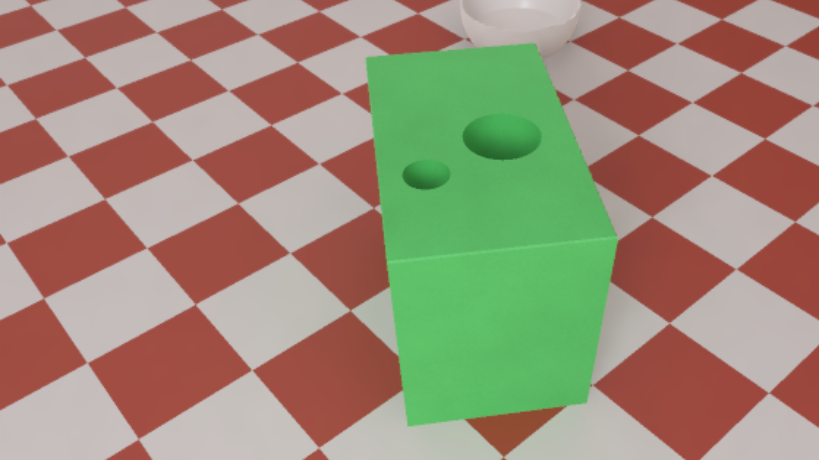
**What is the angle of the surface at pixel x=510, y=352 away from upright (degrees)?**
0

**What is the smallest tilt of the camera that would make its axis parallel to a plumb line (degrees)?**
48

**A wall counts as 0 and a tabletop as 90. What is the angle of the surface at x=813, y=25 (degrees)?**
90

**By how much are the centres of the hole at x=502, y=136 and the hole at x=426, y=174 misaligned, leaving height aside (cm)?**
2.9

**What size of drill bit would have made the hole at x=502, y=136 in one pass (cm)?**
2.4

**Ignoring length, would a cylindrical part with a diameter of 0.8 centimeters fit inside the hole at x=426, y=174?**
Yes.

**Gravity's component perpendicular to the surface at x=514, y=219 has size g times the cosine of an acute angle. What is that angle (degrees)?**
0

